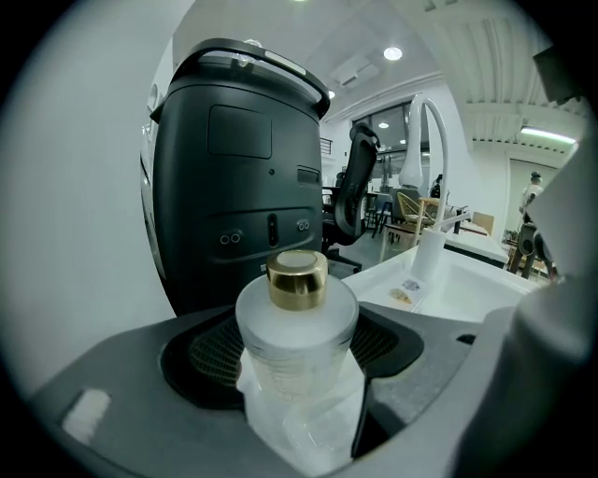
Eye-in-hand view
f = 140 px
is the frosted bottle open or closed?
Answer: it's closed, with its gold cap on.
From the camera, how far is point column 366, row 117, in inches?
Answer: Around 171.4 in
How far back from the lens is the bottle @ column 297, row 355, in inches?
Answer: Around 2.0 in
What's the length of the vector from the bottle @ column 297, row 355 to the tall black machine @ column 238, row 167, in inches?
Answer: Around 13.6 in
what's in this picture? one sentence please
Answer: a wide fisheye view of a frosted bottle with a gold cap held close to the camera, with a big dark machine, a white sink and tap, and a room with chairs and tables behind it.
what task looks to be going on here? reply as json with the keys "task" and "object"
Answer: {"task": "gripping or handling a bottle near a sink", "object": "frosted bottle with a gold cap"}
